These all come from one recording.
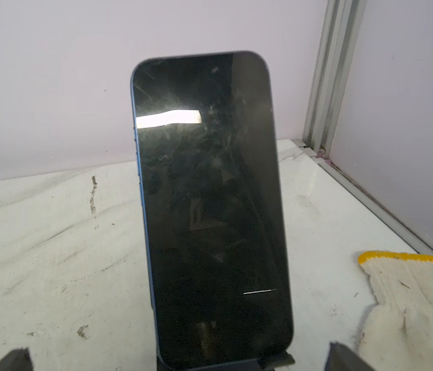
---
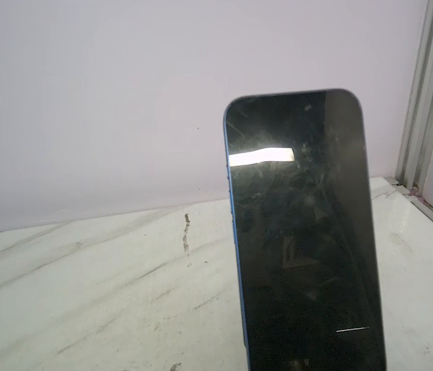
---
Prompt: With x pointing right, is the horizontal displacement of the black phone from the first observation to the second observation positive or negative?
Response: positive

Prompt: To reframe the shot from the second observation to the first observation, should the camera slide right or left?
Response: right

